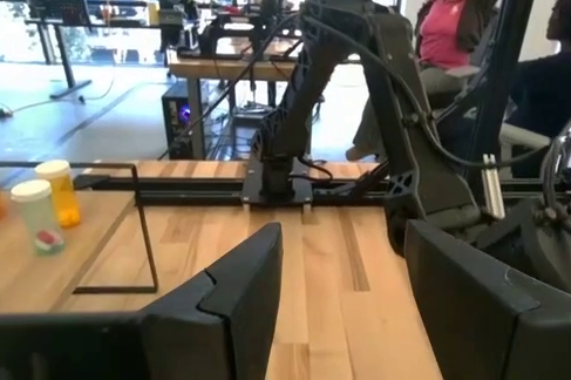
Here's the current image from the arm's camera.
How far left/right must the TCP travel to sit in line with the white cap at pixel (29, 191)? 23.6 cm to the left
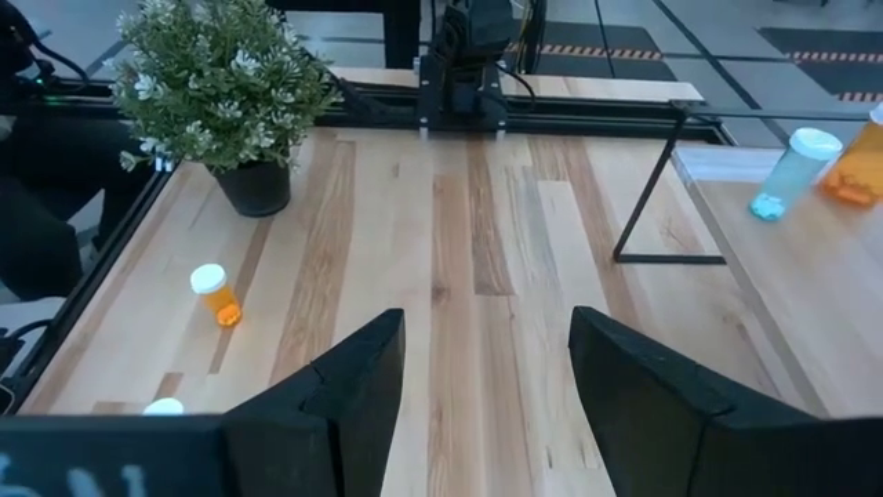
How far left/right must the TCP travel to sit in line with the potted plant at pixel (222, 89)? 19.5 cm to the left
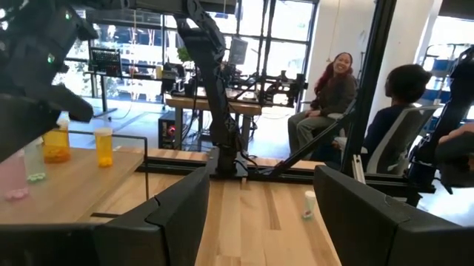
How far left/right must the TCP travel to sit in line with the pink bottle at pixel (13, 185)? 28.7 cm to the left
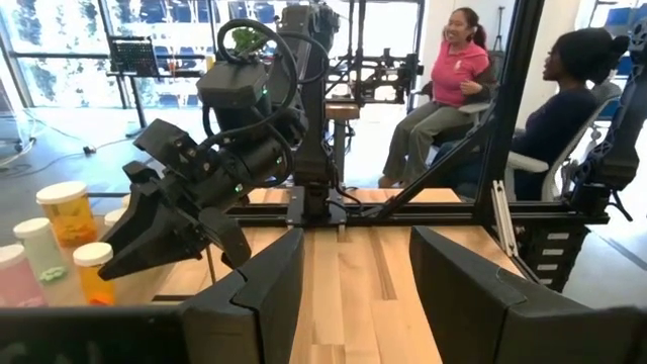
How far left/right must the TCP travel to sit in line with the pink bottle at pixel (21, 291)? 27.6 cm to the left
